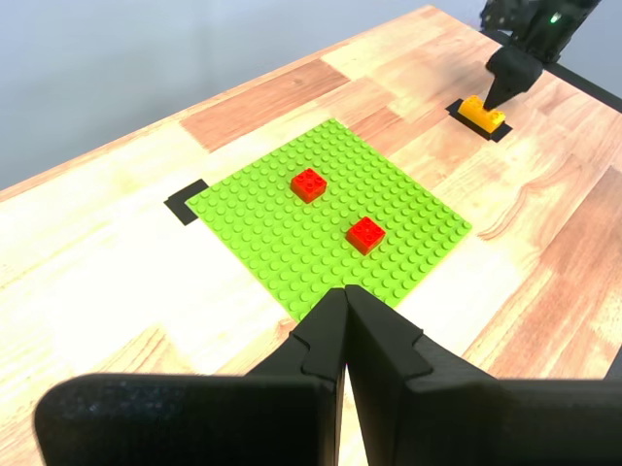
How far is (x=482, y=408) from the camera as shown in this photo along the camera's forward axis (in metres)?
0.04

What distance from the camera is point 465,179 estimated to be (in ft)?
1.76

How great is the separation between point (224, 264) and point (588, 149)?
599mm

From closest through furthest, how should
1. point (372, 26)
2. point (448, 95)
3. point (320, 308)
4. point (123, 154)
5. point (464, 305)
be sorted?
1. point (320, 308)
2. point (464, 305)
3. point (123, 154)
4. point (448, 95)
5. point (372, 26)

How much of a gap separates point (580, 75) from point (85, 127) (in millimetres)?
2680

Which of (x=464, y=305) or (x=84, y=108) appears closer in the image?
(x=464, y=305)

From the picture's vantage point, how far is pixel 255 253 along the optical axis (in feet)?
1.39

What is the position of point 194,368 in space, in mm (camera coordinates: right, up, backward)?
(-104, -125, -349)

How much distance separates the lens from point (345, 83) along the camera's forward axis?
0.63m

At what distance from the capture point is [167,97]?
1159 millimetres

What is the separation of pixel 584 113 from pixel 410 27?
1.185ft

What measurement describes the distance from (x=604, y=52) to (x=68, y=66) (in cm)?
266.3

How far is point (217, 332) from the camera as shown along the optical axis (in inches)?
14.60

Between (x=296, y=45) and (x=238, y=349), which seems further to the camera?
(x=296, y=45)

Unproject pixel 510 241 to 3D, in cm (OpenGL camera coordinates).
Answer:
(25.5, -1.1, -48.0)

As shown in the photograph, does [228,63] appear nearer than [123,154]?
No

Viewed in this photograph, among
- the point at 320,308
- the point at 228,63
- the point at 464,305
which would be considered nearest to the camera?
the point at 320,308

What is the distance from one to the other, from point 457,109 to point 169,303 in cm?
53.4

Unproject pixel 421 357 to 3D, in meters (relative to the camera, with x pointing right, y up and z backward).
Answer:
(0.019, -0.021, -0.064)

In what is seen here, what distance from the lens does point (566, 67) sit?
234.2 cm

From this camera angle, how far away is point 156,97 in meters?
1.14

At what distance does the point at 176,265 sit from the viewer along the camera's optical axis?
0.41 meters

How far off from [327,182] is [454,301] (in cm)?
21.1
